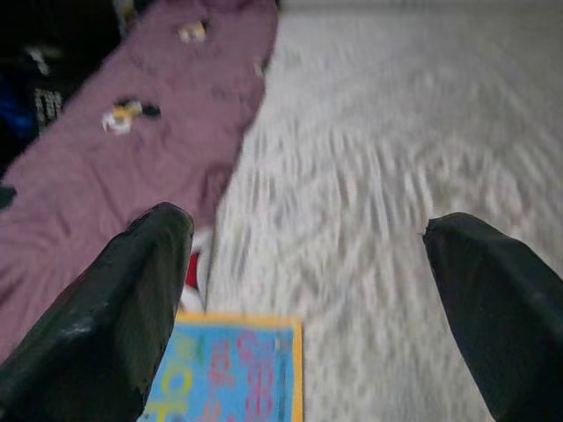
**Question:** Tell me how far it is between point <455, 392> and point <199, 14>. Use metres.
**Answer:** 1.227 m

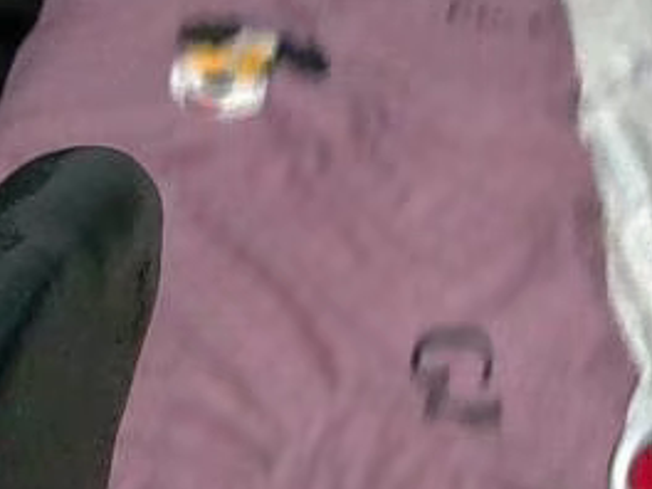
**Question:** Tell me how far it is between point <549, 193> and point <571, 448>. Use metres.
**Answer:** 0.194 m

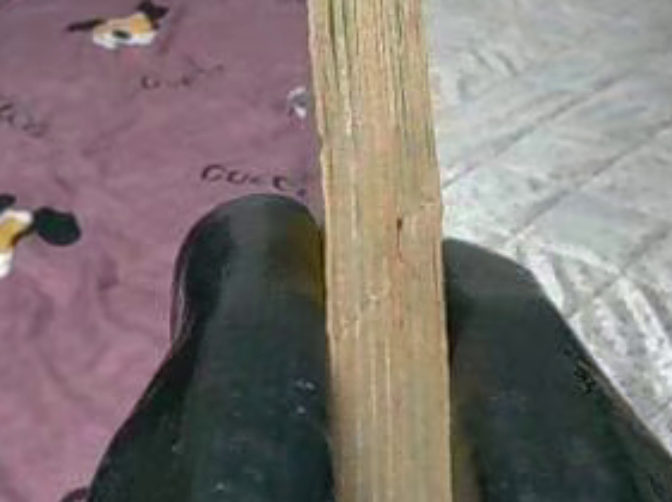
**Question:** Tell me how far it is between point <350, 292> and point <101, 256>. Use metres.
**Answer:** 0.724 m

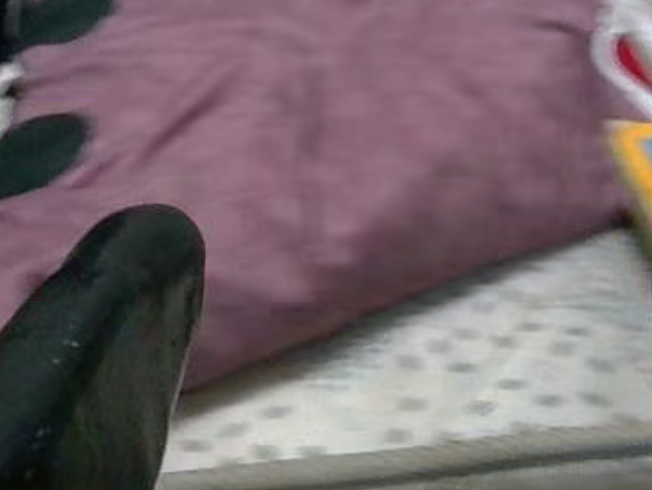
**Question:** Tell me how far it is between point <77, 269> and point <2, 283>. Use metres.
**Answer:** 0.237 m

